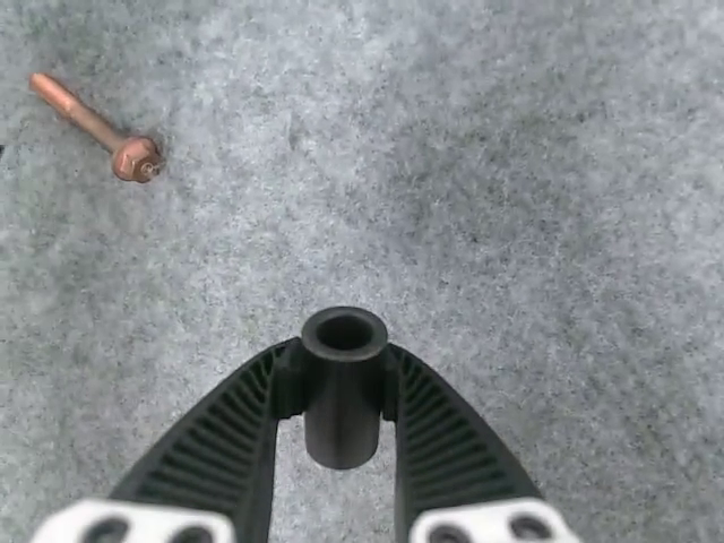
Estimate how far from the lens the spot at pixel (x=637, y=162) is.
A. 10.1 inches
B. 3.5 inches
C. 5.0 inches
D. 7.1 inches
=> D.
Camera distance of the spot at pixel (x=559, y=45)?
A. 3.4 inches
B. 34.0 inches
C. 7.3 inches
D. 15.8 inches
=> C.
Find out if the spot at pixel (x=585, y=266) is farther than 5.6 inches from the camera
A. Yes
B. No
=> A.
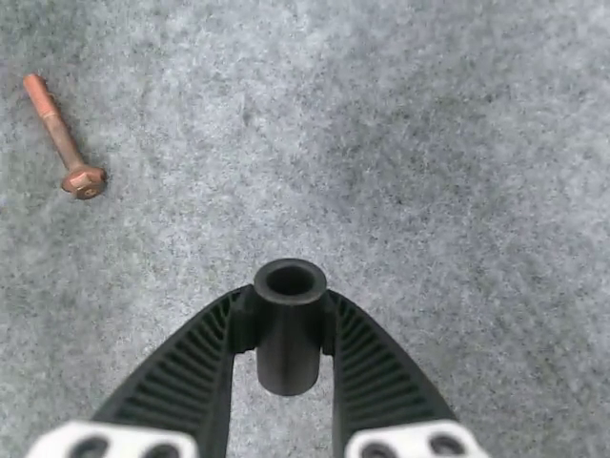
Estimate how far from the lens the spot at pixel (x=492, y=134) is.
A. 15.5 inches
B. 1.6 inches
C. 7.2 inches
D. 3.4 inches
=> C.
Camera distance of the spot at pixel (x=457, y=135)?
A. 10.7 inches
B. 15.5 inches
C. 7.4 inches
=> C.
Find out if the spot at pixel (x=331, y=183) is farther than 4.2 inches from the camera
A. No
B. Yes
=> B.
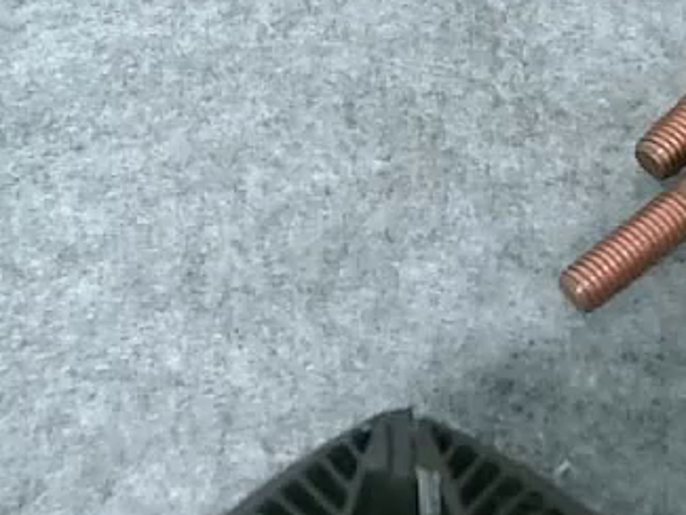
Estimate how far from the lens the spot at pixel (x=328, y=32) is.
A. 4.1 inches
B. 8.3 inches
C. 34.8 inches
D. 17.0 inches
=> B.
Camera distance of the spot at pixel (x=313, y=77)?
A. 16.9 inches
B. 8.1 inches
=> B.
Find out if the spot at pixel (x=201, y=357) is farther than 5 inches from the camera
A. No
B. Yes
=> B.
